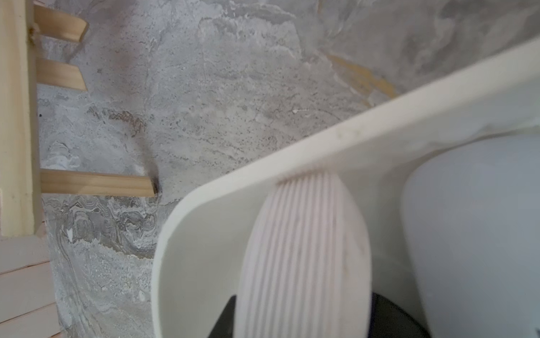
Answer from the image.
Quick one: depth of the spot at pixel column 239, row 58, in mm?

Roughly 151 mm from the viewpoint.

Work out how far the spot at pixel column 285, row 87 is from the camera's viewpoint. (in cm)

Approximately 13.4 cm.

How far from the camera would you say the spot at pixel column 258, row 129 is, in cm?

Around 14.6 cm.

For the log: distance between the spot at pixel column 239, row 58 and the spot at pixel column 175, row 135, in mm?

Estimated: 79 mm.

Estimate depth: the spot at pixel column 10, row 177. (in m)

That's 0.145 m.

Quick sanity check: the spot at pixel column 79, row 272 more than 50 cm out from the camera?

no

